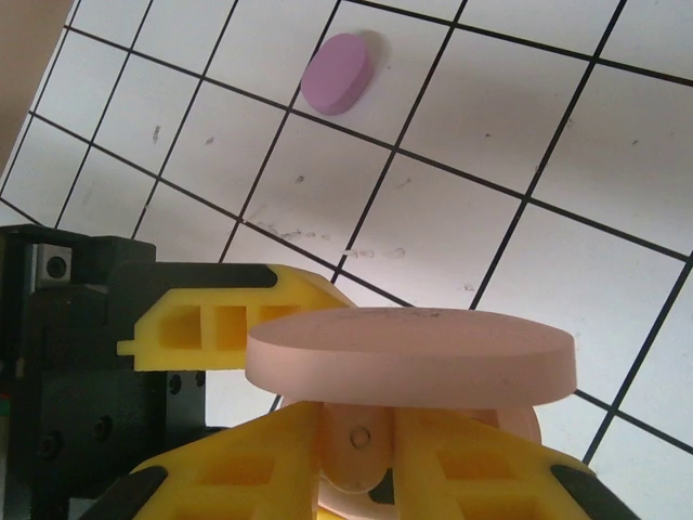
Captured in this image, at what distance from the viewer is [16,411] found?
0.325 feet

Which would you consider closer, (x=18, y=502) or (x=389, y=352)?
(x=389, y=352)

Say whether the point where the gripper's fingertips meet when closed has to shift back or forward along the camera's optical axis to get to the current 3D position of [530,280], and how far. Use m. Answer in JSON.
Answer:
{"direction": "forward", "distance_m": 0.186}

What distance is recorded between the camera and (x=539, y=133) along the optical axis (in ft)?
0.94

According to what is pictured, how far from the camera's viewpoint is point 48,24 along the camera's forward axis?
0.47 m

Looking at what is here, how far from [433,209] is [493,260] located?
54 mm

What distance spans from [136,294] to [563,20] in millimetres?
322

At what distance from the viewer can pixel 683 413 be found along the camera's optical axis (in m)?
0.24

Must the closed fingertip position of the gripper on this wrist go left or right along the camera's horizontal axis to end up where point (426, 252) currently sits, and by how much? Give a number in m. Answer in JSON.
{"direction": "right", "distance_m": 0.055}

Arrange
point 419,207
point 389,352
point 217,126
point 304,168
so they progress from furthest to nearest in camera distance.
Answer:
point 217,126 > point 304,168 > point 419,207 > point 389,352

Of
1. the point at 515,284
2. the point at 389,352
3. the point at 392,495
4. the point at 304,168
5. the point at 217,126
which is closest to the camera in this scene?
the point at 389,352

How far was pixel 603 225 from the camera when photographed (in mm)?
267

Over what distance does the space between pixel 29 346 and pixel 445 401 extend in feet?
0.32

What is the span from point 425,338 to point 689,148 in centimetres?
27.9

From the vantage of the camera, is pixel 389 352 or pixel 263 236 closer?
pixel 389 352

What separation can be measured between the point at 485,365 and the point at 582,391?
0.25 meters

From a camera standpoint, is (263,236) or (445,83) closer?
(445,83)

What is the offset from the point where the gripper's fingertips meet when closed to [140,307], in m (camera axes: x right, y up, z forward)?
(-0.050, 0.024, 0.006)

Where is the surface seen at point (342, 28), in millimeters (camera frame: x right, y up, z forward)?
(-3, 190, 343)

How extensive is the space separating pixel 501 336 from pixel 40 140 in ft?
1.77

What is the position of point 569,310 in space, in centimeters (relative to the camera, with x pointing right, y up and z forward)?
(14.1, -2.9, 26.9)

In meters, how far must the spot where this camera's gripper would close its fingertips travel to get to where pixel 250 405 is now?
0.27

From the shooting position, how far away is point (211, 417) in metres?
0.35

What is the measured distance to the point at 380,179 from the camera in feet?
1.05

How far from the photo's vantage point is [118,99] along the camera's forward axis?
1.380 ft

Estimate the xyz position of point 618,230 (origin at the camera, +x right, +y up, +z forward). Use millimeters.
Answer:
(170, 21, 264)

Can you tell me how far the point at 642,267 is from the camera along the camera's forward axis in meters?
0.26
